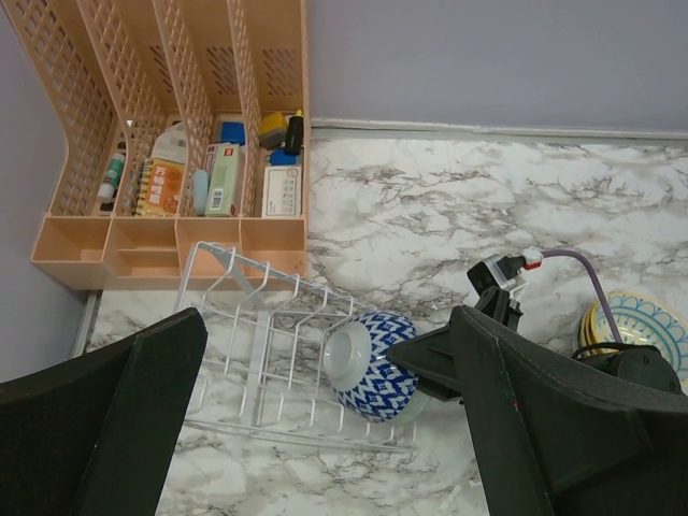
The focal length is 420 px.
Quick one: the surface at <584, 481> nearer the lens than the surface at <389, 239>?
yes
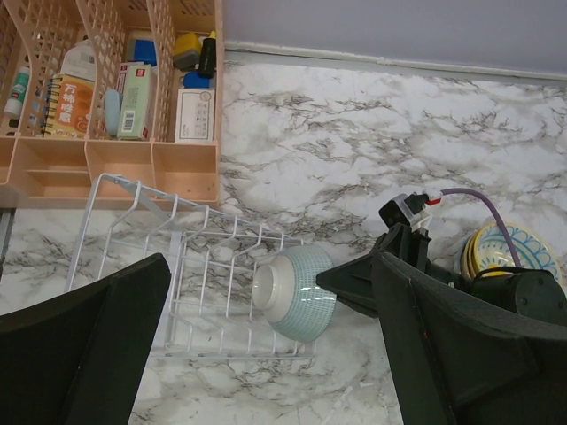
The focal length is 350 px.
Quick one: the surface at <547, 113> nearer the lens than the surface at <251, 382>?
no
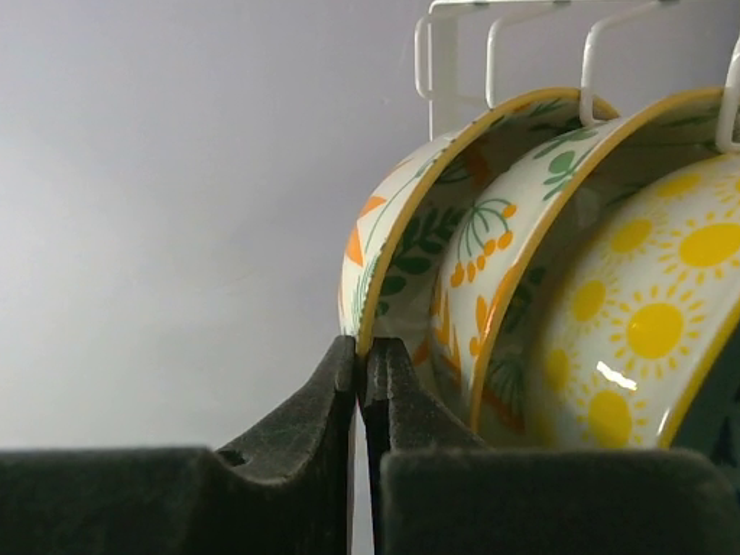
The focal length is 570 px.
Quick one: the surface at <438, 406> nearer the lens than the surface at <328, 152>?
yes
